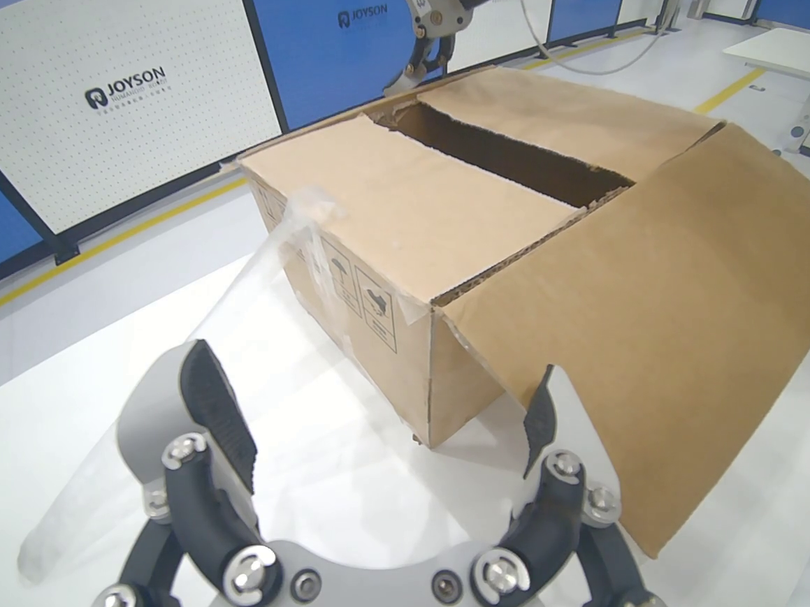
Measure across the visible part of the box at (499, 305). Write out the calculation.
Real size ≈ 31.1 cm
Endpoints: (430, 445), (606, 91)
Size in pixels = sqrt((606 - 430)^2 + (445 - 91)^2) = 395 px
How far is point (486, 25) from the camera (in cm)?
263.0
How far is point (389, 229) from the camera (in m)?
0.170
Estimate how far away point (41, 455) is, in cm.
30.8
